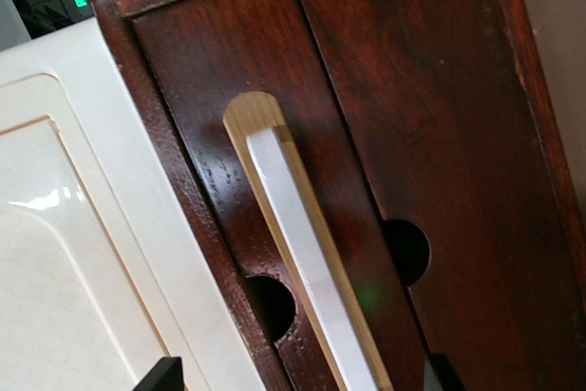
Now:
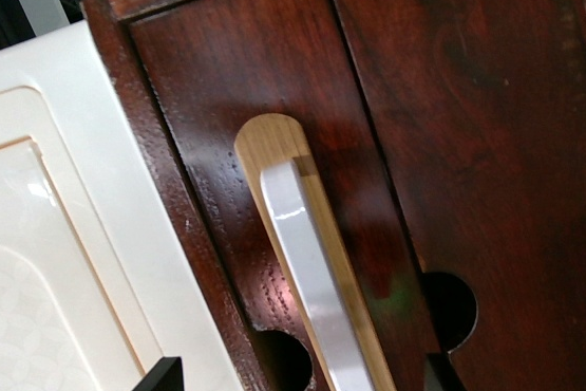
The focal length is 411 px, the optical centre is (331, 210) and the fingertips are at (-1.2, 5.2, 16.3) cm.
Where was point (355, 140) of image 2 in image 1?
[322, 112]
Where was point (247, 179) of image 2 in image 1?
[234, 146]
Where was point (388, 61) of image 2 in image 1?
[346, 47]
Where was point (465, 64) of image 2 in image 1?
[408, 48]
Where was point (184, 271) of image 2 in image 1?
[183, 226]
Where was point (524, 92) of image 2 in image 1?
[456, 70]
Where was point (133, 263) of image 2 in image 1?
[139, 222]
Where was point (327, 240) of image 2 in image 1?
[304, 195]
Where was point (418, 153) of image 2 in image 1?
[374, 121]
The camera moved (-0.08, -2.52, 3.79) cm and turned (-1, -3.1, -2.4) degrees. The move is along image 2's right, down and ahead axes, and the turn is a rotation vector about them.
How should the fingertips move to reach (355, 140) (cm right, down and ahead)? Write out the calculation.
Same point in image 1: (322, 112)
Lens distortion: small
With the camera's turn undone = (322, 112) rotated by (1, 3.1, 2.4) degrees = (349, 105)
Parallax in y = 105 - 140 = -35 px
Pixels from centre = 105 - 210 = -105 px
Depth = (focal length * move down - pixels from centre * move ahead) / parallax = (411 * (-2.52) - (-105) * 3.79) / (-35) = (-1035.72 - (-397.95)) / (-35) = -637.77 / (-35) = 18.2 cm
Right of the camera = (x - centre x) * depth / focal length = (355 - 331) * 18.2 / 411 = 1.1 cm
Down from the camera = (y - centre y) * depth / focal length = (140 - 210) * 18.2 / 411 = -3.1 cm
Offset = (right, down, depth) - fingertips = (1.1, -3.1, 18.2) - (-1.2, 5.2, 16.3) = (2.3, -8.3, 1.9) cm
If I closed now, would that point be between the fingertips? no
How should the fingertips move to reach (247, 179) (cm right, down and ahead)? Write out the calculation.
Same point in image 1: (234, 146)
Lens distortion: small
With the camera's turn undone = (234, 146) rotated by (1, 3.1, 2.4) degrees = (260, 136)
Parallax in y = 136 - 179 = -43 px
Pixels from centre = 136 - 210 = -74 px
Depth = (focal length * move down - pixels from centre * move ahead) / parallax = (411 * (-2.52) - (-74) * 3.79) / (-43) = (-1035.72 - (-280.46)) / (-43) = -755.26 / (-43) = 17.6 cm
Right of the camera = (x - centre x) * depth / focal length = (247 - 331) * 17.6 / 411 = -3.6 cm
Down from the camera = (y - centre y) * depth / focal length = (179 - 210) * 17.6 / 411 = -1.3 cm
Offset = (right, down, depth) - fingertips = (-3.6, -1.3, 17.6) - (-1.2, 5.2, 16.3) = (-2.4, -6.5, 1.3) cm
If I closed now, would that point be between the fingertips? no
